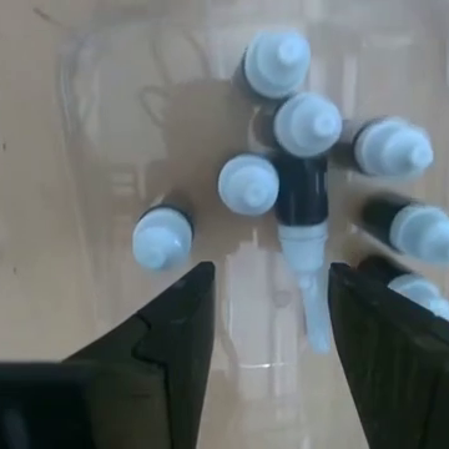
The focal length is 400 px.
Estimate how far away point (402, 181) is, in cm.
15.5
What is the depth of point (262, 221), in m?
0.156
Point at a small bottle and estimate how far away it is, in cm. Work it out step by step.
Position in the image: (407, 223)
Edge pixels: (409, 254), (426, 205)
Apparent span = sqrt((426 - 409)^2 + (254 - 205)^2) = 52 px
Physical span: about 1.6 cm
Distance from the camera = focal length * physical span / apparent span = 400 * 1.6 / 52 = 12.3 cm
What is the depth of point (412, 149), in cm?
10.9
